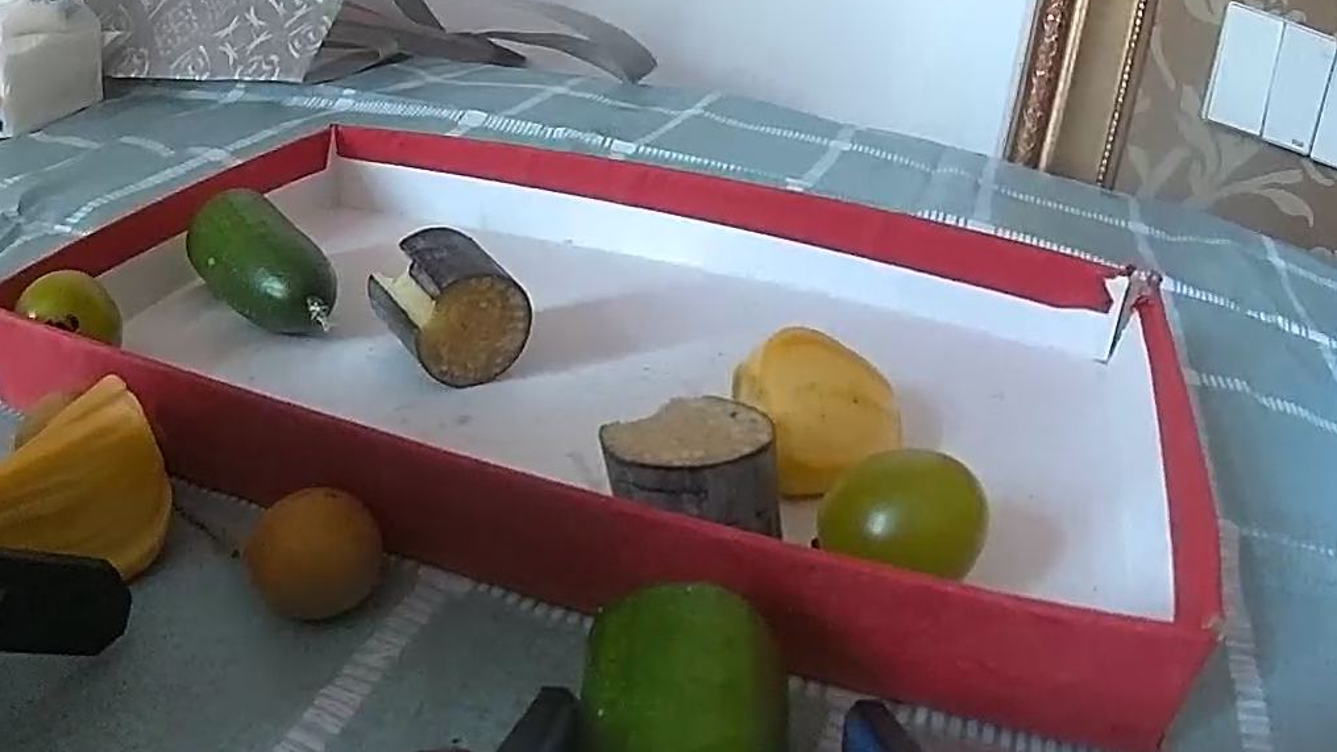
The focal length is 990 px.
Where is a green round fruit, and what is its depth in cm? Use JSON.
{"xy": [901, 505], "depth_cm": 19.1}
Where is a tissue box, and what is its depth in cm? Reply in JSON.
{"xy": [1, 70], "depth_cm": 42.2}
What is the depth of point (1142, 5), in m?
0.563
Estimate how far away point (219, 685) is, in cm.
16.7
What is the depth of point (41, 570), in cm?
13.7
